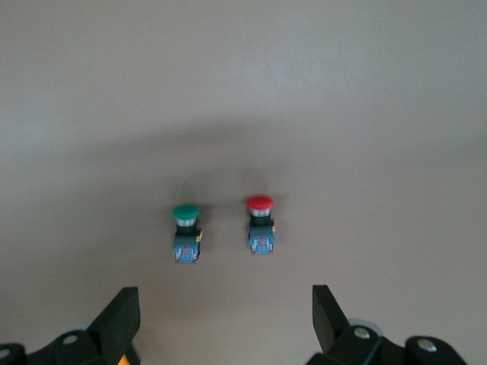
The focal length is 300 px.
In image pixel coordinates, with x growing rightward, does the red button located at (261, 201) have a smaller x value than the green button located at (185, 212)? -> no
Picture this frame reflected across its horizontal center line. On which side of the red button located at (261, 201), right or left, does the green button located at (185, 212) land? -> left
